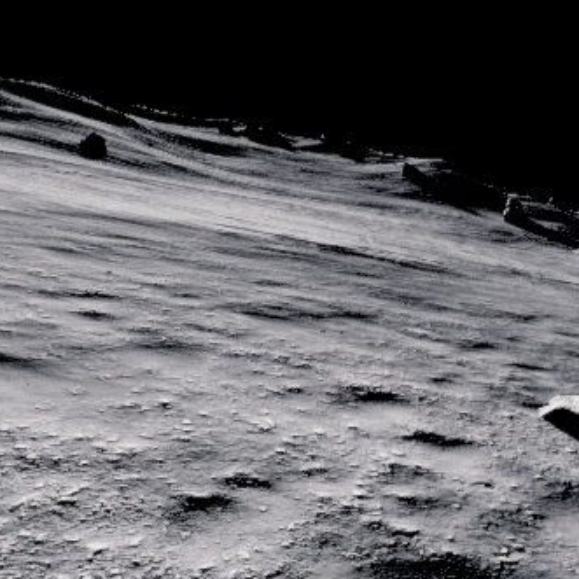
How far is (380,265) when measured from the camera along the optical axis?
55.7ft

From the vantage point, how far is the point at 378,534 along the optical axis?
9.87 feet

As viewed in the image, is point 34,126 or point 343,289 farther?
point 34,126

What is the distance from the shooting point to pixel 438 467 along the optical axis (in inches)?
158

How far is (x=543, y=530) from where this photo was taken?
10.7ft

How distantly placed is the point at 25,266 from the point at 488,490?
7.32 meters

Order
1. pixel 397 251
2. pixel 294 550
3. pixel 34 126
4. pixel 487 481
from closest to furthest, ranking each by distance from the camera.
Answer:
pixel 294 550
pixel 487 481
pixel 397 251
pixel 34 126

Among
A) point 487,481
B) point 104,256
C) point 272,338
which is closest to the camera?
point 487,481

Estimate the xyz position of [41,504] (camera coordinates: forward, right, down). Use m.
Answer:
(2.94, -1.23, 1.10)

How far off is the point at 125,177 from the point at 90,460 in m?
29.2

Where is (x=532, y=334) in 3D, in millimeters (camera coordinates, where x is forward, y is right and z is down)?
(10623, 4900, 887)

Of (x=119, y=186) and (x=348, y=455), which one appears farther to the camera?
(x=119, y=186)

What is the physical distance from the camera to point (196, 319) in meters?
7.44

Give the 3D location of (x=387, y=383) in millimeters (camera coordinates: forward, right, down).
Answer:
(6012, 1095, 1044)

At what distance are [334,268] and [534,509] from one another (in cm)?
1128

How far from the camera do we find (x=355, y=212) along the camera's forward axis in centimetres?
4831

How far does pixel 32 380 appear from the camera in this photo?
15.1 ft

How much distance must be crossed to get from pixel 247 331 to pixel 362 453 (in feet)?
11.2

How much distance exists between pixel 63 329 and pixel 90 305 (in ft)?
3.90

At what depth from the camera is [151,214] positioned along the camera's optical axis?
1868cm

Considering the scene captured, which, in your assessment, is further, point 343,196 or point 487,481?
point 343,196

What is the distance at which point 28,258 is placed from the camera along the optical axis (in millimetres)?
9430

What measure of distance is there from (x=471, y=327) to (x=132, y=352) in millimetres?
6759
